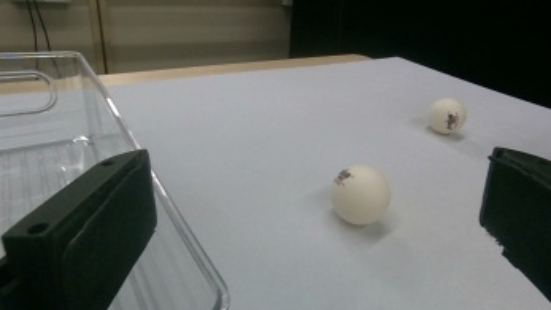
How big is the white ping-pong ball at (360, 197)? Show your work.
Real span ~ 3.8 cm
Edge pixels: (360, 166), (360, 224)
Apparent span = 224 - 166 = 58 px
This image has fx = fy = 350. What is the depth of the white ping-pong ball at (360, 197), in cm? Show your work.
Distance = focal length * real span / apparent span = 350 * 3.8 / 58 = 22.9 cm
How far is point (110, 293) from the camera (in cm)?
6.8
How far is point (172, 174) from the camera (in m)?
0.263
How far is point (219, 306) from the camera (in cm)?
9.0
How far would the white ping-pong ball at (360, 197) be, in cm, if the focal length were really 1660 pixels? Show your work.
Distance = focal length * real span / apparent span = 1660 * 3.8 / 58 = 108.8 cm
